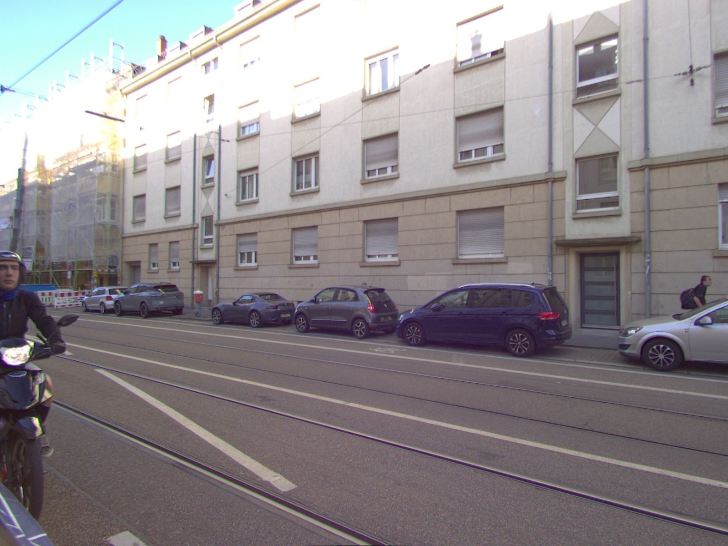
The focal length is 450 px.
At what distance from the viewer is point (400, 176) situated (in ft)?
56.3

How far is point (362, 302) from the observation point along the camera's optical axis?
13.5 m

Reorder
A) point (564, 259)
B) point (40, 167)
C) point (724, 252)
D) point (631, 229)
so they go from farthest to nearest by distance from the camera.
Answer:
point (40, 167) → point (564, 259) → point (631, 229) → point (724, 252)

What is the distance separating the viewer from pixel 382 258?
18.2 metres

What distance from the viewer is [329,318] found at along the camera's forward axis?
46.4 ft

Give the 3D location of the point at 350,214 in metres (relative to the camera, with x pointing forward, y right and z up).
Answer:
(18.61, -0.57, 2.31)

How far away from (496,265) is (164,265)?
2087 cm

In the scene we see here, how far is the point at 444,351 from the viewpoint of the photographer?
440 inches

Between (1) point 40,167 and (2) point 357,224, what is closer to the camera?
(2) point 357,224

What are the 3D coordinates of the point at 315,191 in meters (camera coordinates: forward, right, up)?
(19.81, -2.13, 3.45)

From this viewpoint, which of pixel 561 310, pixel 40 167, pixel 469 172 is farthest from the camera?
pixel 40 167

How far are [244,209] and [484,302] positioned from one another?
15.4 m

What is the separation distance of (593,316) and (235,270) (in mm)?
16544

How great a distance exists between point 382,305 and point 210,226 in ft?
54.2

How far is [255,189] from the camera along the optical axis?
22823mm

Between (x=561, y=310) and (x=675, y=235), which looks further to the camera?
(x=675, y=235)

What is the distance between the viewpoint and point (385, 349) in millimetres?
11044

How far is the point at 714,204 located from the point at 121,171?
3255 centimetres

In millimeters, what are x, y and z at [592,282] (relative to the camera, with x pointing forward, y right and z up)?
(13492, 6771, -283)

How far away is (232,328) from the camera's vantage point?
17.2m

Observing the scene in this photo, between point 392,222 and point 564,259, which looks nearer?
point 564,259

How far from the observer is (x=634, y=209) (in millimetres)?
12399

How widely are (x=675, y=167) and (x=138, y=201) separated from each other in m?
29.7
